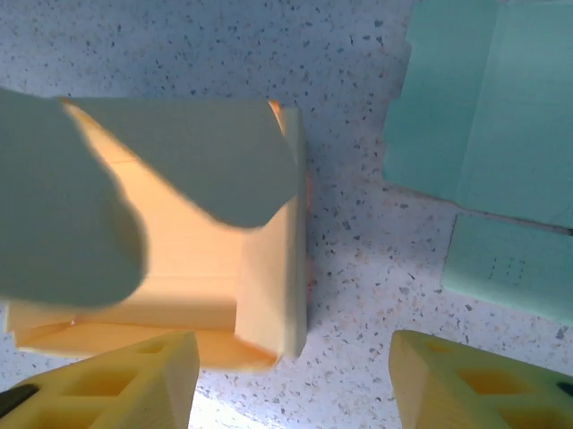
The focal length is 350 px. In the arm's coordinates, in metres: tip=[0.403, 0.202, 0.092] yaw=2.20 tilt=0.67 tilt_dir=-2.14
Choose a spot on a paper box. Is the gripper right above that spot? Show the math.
Paper box: pixel (227, 283)
Where the gripper would land: (339, 314)
Gap right in the image ≈ -0.057 m
Gap up in the image ≈ 0.015 m
Image right, in the arm's axes = (cos(yaw), sin(yaw)) = (cos(2.20), sin(2.20)) = (-0.589, 0.808)
Image up, in the arm's axes = (-sin(yaw), cos(yaw)) = (-0.808, -0.589)
Move = gap right × image right + gap up × image up = -0.057 × (-0.589, 0.808) + 0.015 × (-0.808, -0.589) = (0.021, -0.055) m
Target = tip + move = (0.403, 0.202) + (0.021, -0.055) = (0.424, 0.147) m
Length of the move = √(0.021² + (-0.055)²) = 0.059 m
Lined up (within 0.02 m)? 0.059 ≥ 0.02, so no
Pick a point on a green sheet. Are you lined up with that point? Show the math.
Green sheet: pixel (506, 264)
Where the gripper would land: (339, 314)
Gap right in the image ≈ 0.073 m
Gap up in the image ≈ 0.024 m
Image right, in the arm's axes = (cos(yaw), sin(yaw)) = (cos(2.20), sin(2.20)) = (-0.589, 0.808)
Image up, in the arm's axes = (-sin(yaw), cos(yaw)) = (-0.808, -0.589)
Move = gap right × image right + gap up × image up = 0.073 × (-0.589, 0.808) + 0.024 × (-0.808, -0.589) = (-0.062, 0.045) m
Target = tip + move = (0.403, 0.202) + (-0.062, 0.045) = (0.341, 0.247) m
Length of the move = √((-0.062)² + 0.045²) = 0.077 m
Lined up (within 0.02 m)? 0.077 ≥ 0.02, so no
